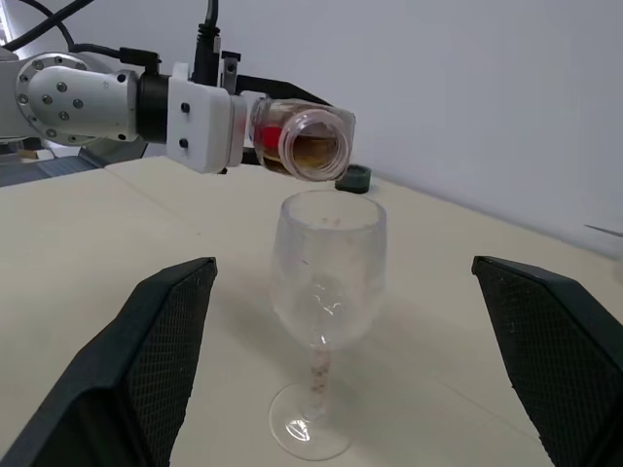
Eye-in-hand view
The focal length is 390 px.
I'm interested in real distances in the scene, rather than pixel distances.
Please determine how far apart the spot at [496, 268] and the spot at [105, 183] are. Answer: 704 millimeters
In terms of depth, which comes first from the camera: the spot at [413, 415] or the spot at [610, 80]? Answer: The spot at [413, 415]
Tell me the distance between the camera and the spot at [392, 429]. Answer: 295 millimeters
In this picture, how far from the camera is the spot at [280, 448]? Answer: 277 millimeters
